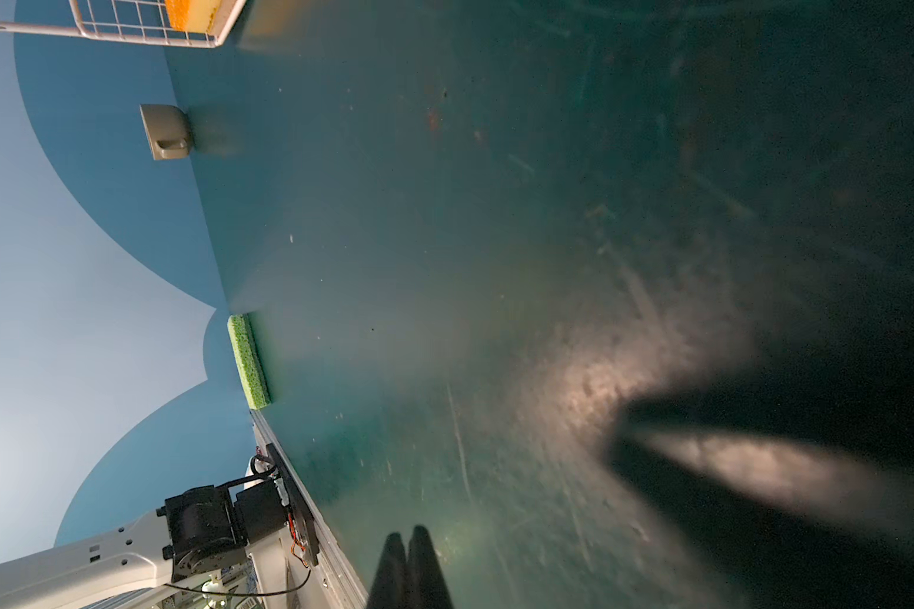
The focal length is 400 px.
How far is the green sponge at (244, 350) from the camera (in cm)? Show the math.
Physical span ~ 11.6 cm
Edges: (235, 315), (260, 408)
Span in the image = sqrt((260 - 235)**2 + (408 - 315)**2) = 96 px
Depth = focal length * physical span / span in the image = 400 * 11.6 / 96 = 48.3 cm
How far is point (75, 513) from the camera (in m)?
0.69
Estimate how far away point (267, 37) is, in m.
0.21
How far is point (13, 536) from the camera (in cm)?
65.1
